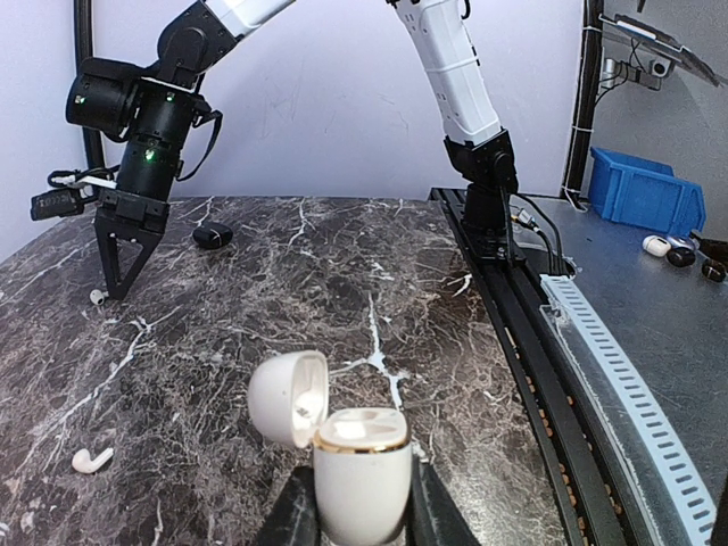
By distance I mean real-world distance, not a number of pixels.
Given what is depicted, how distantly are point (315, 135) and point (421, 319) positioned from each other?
0.467 meters

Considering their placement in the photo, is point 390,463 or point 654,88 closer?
point 390,463

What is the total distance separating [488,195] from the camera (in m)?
0.486

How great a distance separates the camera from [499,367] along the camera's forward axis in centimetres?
30.3

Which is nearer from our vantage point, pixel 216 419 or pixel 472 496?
pixel 472 496

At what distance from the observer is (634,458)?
20.4 centimetres

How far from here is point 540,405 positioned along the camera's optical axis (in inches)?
10.64

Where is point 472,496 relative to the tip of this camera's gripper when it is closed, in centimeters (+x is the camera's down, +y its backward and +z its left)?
(7.9, -10.9, -6.8)

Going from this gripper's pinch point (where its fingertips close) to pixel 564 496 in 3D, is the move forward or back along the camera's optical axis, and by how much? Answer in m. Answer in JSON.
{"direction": "forward", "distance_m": 0.101}

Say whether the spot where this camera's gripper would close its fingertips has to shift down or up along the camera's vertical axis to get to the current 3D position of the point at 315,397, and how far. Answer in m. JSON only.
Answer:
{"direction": "up", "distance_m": 0.025}

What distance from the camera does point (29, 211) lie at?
531 mm

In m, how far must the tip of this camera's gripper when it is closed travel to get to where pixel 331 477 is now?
0.025

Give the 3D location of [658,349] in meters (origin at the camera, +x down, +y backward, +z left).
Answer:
(0.075, -0.305, -0.304)

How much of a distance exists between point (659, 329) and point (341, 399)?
1.149 feet

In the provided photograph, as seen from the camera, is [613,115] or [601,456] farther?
[613,115]

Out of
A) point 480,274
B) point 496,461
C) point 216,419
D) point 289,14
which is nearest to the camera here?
point 496,461

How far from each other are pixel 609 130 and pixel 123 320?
3.519 feet

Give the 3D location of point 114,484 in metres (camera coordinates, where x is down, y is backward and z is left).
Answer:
(0.134, -0.192, 0.154)

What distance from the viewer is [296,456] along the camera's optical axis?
229mm

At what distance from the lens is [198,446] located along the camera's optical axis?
0.228 m

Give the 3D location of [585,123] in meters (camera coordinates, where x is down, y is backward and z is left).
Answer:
(-0.293, -0.627, -0.447)

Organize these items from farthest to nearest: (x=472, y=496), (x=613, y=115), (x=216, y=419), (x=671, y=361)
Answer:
1. (x=613, y=115)
2. (x=671, y=361)
3. (x=216, y=419)
4. (x=472, y=496)

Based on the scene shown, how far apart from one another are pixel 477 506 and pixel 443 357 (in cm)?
13.8

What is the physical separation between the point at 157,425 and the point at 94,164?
0.724 metres

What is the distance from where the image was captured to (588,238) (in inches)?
21.46

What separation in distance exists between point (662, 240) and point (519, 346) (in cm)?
40.0

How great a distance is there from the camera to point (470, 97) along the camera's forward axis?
40.5 centimetres
